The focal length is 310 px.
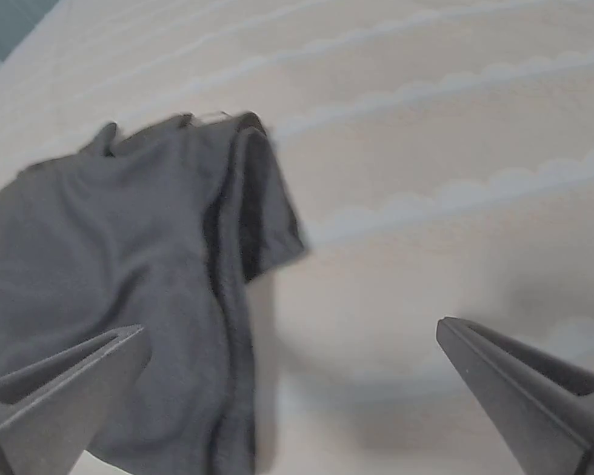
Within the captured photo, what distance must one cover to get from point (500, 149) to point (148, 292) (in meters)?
0.205

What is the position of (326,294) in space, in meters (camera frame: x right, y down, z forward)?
(0.014, 0.027, 0.149)

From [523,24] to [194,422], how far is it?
0.322 meters

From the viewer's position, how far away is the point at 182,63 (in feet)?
0.879

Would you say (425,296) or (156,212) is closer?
(425,296)

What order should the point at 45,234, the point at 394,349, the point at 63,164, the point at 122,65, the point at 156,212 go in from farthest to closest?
the point at 122,65, the point at 63,164, the point at 45,234, the point at 156,212, the point at 394,349

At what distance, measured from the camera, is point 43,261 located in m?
0.199

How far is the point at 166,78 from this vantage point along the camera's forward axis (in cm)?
26.6

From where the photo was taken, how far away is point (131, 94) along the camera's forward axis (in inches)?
10.87

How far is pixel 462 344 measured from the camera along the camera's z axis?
85 millimetres

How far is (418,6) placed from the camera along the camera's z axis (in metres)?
0.203

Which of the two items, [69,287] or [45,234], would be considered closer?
[69,287]

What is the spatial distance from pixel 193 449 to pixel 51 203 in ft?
0.700

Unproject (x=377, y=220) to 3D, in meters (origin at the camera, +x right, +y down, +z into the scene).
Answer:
(0.040, -0.008, 0.154)

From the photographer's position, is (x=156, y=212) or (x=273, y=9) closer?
(x=156, y=212)

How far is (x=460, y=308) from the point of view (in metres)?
0.128

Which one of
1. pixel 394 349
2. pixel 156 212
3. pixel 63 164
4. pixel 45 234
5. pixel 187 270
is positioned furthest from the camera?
pixel 63 164

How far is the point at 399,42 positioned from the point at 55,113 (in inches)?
16.66

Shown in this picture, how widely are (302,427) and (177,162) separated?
166 millimetres

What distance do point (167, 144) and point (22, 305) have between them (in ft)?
0.547

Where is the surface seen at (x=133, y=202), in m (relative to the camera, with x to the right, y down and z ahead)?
(-0.108, -0.020, 0.192)

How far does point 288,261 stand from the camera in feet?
0.528

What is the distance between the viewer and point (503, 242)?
0.131 meters
